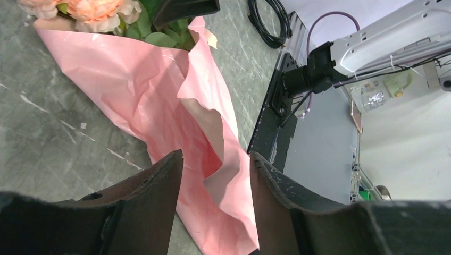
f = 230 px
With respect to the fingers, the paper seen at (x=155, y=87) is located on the left.
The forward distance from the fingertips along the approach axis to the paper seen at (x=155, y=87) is fifteen centimetres.
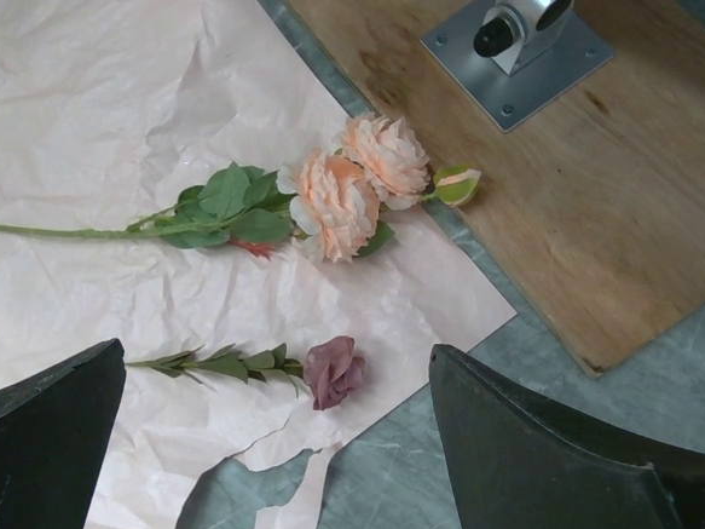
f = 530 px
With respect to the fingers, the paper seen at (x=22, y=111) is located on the left.
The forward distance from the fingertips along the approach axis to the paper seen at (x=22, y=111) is thirty-two centimetres.
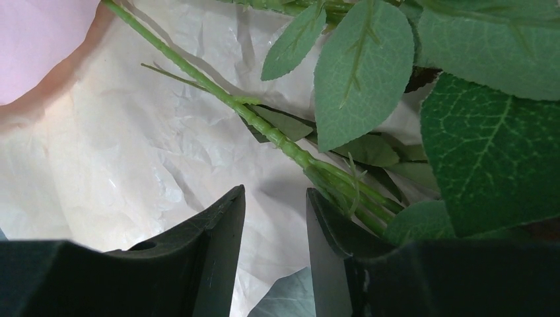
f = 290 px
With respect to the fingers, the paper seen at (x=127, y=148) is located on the left.
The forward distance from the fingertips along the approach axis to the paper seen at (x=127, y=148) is five centimetres.
